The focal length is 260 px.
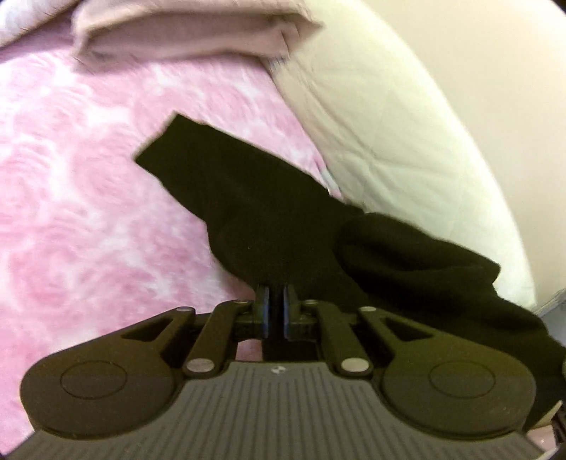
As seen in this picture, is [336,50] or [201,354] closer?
[201,354]

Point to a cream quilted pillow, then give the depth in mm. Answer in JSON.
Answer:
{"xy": [389, 124], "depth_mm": 384}

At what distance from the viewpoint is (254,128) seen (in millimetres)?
468

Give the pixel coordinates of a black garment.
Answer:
(283, 219)

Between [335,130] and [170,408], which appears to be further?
[335,130]

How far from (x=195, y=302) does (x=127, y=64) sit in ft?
1.497

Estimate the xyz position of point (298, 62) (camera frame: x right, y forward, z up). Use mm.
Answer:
(40, 470, 352)

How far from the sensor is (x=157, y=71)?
0.405 m

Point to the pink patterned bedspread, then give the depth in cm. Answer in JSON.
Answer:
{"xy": [88, 212], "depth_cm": 26.6}

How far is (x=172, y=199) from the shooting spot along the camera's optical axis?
13.21 inches

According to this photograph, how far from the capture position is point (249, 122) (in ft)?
1.536

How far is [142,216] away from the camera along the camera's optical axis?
1.000 feet

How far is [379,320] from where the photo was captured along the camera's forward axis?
0.085 metres

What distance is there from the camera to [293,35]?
0.468m

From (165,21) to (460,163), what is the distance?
580 millimetres

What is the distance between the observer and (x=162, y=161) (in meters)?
0.335

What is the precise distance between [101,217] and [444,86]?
24.51 inches

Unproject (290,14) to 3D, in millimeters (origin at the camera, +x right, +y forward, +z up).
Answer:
(26, 447, 489)

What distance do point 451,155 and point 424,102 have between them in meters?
0.102

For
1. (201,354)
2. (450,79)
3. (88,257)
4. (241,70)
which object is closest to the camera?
(201,354)
